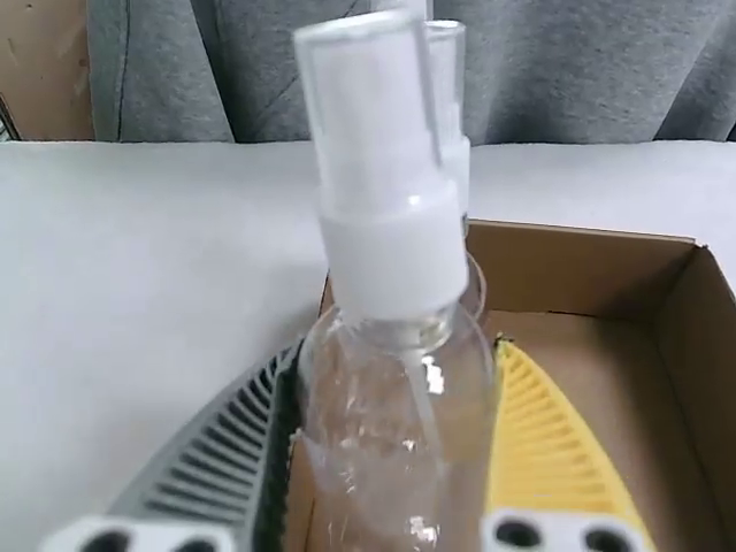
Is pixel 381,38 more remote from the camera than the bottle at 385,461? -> no
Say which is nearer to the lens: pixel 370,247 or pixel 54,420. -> pixel 370,247
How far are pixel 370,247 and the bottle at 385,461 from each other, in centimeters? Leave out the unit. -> 4.7
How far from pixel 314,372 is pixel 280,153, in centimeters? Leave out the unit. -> 32.3
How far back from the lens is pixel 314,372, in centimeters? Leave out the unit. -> 10.7
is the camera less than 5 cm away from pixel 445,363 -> no
